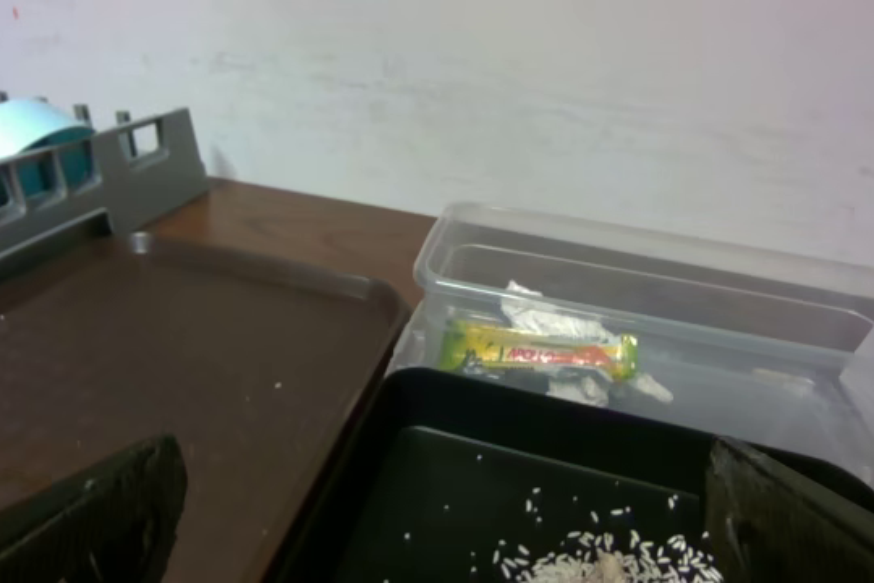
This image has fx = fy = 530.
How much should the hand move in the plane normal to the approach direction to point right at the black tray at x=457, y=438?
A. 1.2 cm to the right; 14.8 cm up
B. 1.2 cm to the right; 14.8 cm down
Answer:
B
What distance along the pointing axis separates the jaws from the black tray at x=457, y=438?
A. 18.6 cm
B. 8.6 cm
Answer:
A
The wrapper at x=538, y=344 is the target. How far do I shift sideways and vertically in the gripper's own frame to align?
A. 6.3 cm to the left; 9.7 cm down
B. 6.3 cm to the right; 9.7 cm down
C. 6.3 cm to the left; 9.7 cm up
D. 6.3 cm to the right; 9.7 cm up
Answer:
B
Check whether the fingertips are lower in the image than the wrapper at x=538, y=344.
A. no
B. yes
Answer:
B
